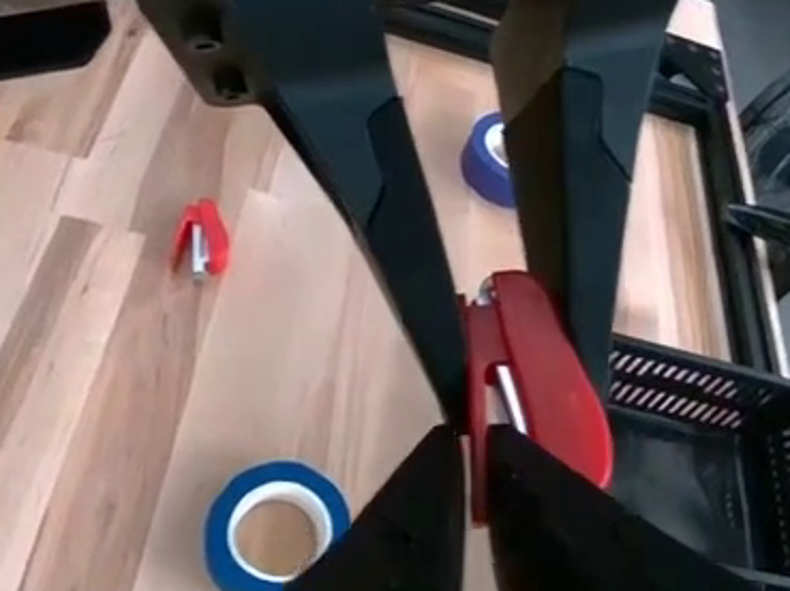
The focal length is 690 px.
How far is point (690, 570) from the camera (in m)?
0.06
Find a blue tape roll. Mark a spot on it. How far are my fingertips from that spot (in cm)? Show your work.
Where the fingertips would meet: at (481, 454), depth ~ 10.9 cm
Blue tape roll: at (480, 161), depth ~ 43.9 cm
Ahead = object depth - fingertip depth = 43.9 - 10.9 = 33.0 cm
Right of the fingertips ~ 3.1 cm
Down from the fingertips ~ -12.9 cm
Straight-line distance = sqrt(ahead**2 + right**2 + down**2) = sqrt(33.0**2 + 3.1**2 + (-12.9)**2) = 35.6 cm
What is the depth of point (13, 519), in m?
0.29
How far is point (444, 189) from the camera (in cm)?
44.6
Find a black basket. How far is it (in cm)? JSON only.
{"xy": [718, 429], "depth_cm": 40.6}
